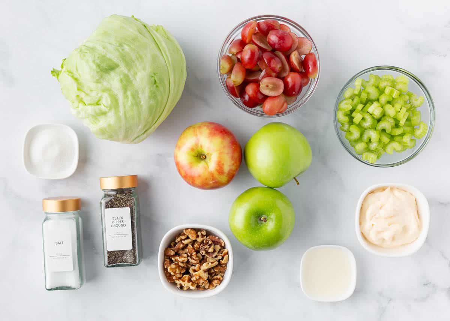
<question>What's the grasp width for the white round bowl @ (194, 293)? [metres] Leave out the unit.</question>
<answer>0.093</answer>
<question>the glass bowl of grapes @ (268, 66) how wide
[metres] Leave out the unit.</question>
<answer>0.114</answer>
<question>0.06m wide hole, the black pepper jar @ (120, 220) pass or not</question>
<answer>yes</answer>
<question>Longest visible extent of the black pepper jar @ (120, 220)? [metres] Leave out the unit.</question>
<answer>0.105</answer>
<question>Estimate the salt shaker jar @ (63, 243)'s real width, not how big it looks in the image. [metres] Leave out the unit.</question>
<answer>0.046</answer>
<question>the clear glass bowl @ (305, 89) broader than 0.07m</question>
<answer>yes</answer>
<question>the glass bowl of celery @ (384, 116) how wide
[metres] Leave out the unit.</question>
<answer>0.116</answer>
